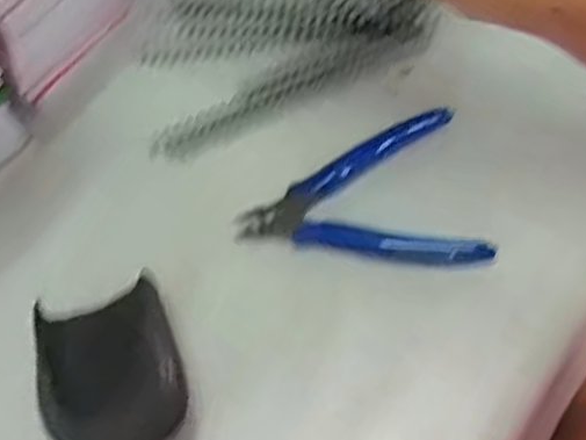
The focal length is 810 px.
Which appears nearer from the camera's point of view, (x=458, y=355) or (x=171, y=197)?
(x=458, y=355)

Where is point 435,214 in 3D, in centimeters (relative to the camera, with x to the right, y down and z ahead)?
(7.0, -0.3, 39.7)

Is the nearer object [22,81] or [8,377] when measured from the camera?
[8,377]

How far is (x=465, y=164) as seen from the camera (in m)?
0.411

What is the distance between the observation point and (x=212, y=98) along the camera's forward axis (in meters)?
0.447

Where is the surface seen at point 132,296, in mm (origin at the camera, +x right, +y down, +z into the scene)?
(-73, 35, 376)

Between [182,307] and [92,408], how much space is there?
6.1 cm

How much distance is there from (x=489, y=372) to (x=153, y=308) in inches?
6.15

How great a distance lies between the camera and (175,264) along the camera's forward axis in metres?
0.400

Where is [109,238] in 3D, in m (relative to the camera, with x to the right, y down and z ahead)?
(-0.093, 0.009, 0.414)

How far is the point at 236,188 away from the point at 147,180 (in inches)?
1.91

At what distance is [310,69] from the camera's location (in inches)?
17.29

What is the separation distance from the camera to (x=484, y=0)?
30.9 cm

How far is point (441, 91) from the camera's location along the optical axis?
1.397 ft

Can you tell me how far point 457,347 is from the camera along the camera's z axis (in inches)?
14.52

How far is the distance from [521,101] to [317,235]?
130 millimetres

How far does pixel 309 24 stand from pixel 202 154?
0.102 m

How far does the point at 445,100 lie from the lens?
42.5 cm

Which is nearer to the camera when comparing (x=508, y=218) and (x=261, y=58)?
(x=508, y=218)

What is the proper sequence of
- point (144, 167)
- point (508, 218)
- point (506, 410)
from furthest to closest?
point (144, 167) > point (508, 218) > point (506, 410)

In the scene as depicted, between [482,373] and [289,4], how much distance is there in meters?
0.238

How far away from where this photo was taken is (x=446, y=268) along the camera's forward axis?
383 mm

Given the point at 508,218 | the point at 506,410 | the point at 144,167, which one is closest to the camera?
the point at 506,410
